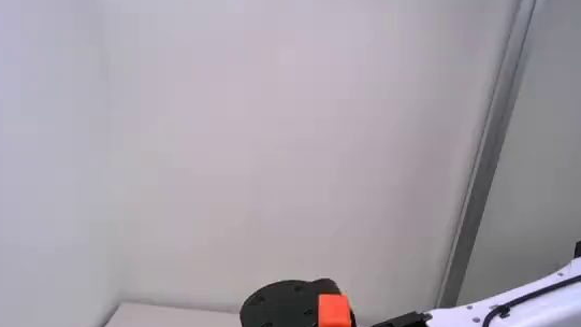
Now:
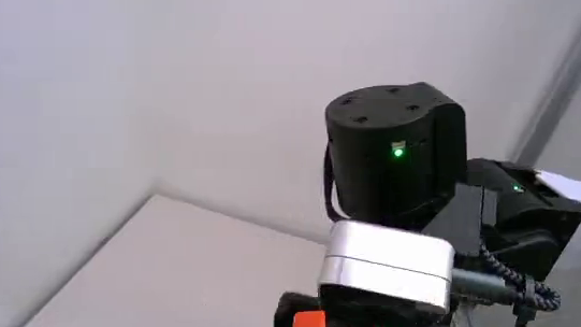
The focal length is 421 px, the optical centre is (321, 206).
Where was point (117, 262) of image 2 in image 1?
out of view
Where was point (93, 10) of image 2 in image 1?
[28, 150]
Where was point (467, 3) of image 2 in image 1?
[387, 75]
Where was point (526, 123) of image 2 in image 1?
[468, 170]
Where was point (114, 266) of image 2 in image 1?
out of view
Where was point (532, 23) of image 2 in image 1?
[450, 82]
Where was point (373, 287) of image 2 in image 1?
out of view
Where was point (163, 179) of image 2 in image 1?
[129, 286]
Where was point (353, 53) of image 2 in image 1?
[292, 136]
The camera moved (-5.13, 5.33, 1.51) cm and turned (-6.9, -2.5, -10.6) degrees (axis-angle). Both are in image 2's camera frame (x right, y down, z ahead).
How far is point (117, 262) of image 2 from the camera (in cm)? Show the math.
Match in image 1: out of view, so can't triangulate
Depth by eye: about 80.2 cm
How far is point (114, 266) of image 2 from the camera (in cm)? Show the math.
Match in image 1: out of view, so can't triangulate
Depth by eye: about 79.1 cm
